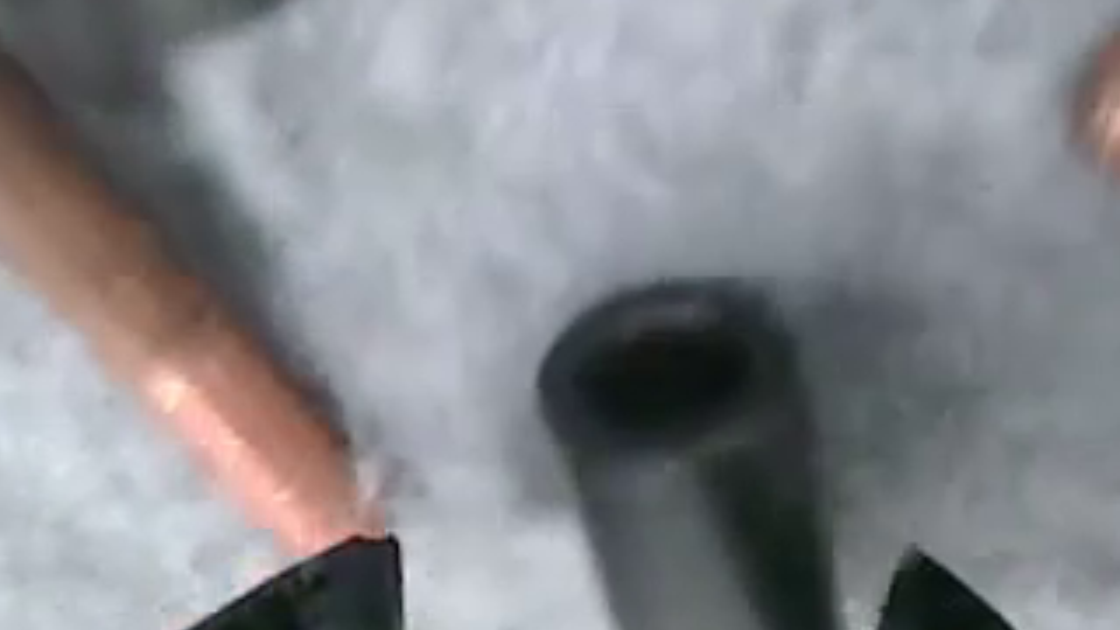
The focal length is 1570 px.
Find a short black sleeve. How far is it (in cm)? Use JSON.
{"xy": [691, 491], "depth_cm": 10.3}
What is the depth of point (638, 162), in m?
0.11
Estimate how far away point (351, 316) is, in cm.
12.1
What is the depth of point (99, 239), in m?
0.11
